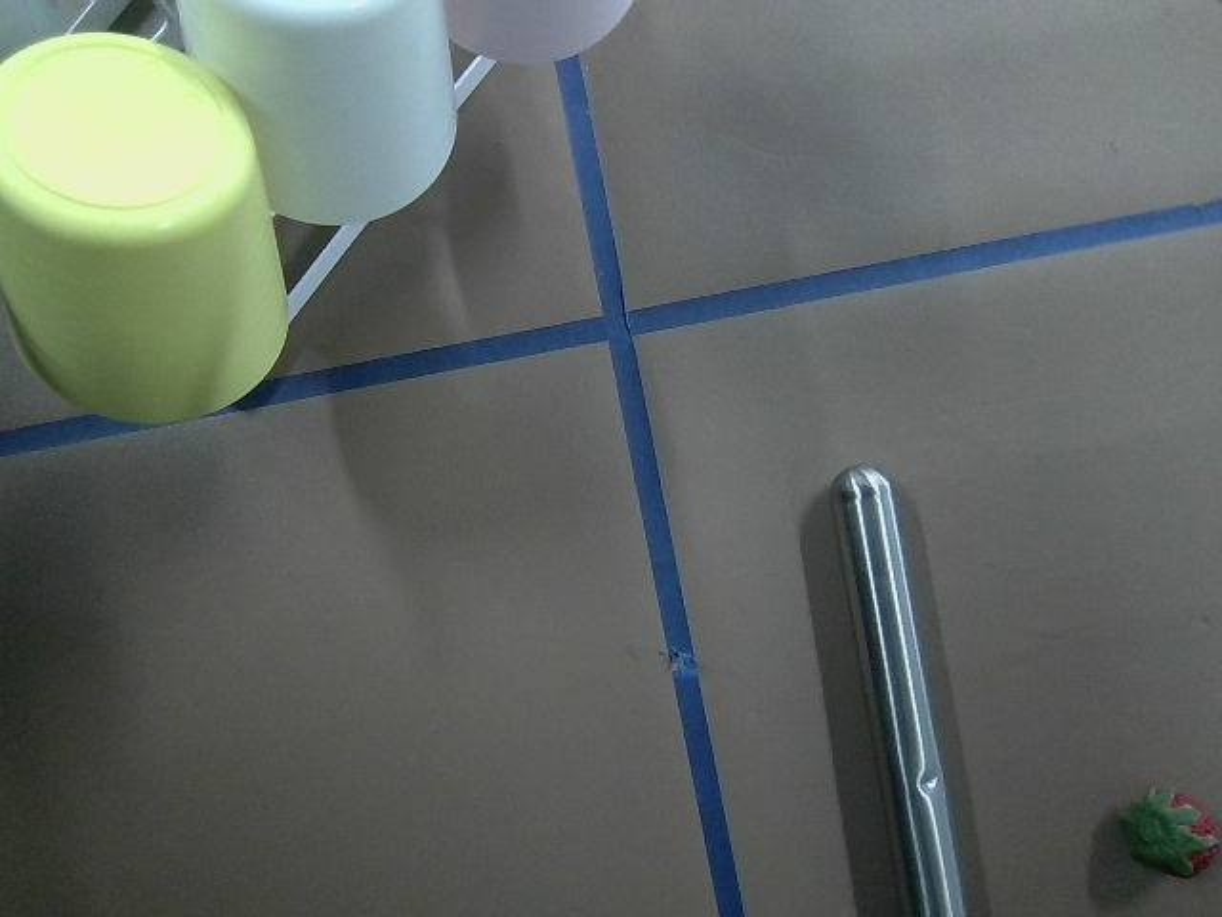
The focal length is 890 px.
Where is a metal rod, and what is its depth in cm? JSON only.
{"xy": [875, 568], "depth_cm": 33.0}
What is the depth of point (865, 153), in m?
0.346
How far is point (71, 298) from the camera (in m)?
0.204
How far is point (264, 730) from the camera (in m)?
0.344
